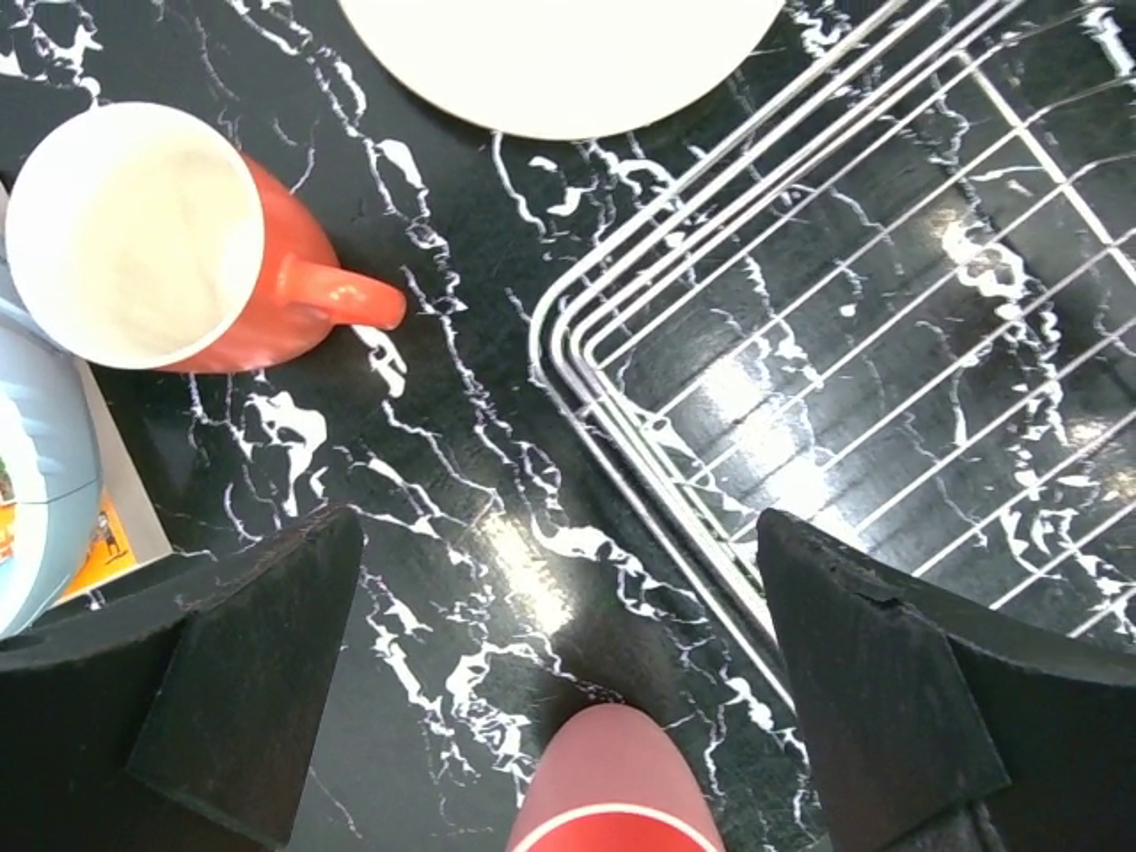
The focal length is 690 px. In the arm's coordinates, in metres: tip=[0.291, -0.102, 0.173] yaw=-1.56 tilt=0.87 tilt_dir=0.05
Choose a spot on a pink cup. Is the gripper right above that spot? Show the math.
Pink cup: pixel (613, 799)
Going straight down, the gripper lands at: (581, 475)
Gap right in the image ≈ 0.013 m
Gap up in the image ≈ -0.093 m
Image right, in the arm's axes = (cos(yaw), sin(yaw)) = (cos(-1.56), sin(-1.56)) = (0.011, -1.000)
Image up, in the arm's axes = (-sin(yaw), cos(yaw)) = (1.000, 0.011)
Move = gap right × image right + gap up × image up = 0.013 × (0.011, -1.000) + (-0.093) × (1.000, 0.011) = (-0.093, -0.014) m
Goal = tip + move = (0.291, -0.102) + (-0.093, -0.014) = (0.198, -0.116) m
Distance to move = √((-0.093)² + (-0.014)²) = 0.094 m
Lined up (within 0.02 m)? 0.094 ≥ 0.02, so no
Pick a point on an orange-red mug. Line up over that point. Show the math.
Orange-red mug: pixel (160, 240)
Going straight down, the gripper lands at: (581, 475)
Gap right in the image ≈ -0.164 m
Gap up in the image ≈ 0.093 m
Image right, in the arm's axes = (cos(yaw), sin(yaw)) = (cos(-1.56), sin(-1.56)) = (0.011, -1.000)
Image up, in the arm's axes = (-sin(yaw), cos(yaw)) = (1.000, 0.011)
Move = gap right × image right + gap up × image up = -0.164 × (0.011, -1.000) + 0.093 × (1.000, 0.011) = (0.091, 0.165) m
Goal = tip + move = (0.291, -0.102) + (0.091, 0.165) = (0.382, 0.063) m
Distance to move = √(0.091² + 0.165²) = 0.188 m
Lined up before moving (within 0.02 m)? 0.188 ≥ 0.02, so no
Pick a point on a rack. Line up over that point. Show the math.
Rack: pixel (852, 320)
Going straight down, the gripper lands at: (581, 475)
Gap right in the image ≈ 0.119 m
Gap up in the image ≈ 0.071 m
Image right, in the arm's axes = (cos(yaw), sin(yaw)) = (cos(-1.56), sin(-1.56)) = (0.011, -1.000)
Image up, in the arm's axes = (-sin(yaw), cos(yaw)) = (1.000, 0.011)
Move = gap right × image right + gap up × image up = 0.119 × (0.011, -1.000) + 0.071 × (1.000, 0.011) = (0.072, -0.118) m
Goal = tip + move = (0.291, -0.102) + (0.072, -0.118) = (0.363, -0.220) m
Distance to move = √(0.072² + (-0.118)²) = 0.138 m
Lined up before moving (within 0.02 m)? 0.138 ≥ 0.02, so no
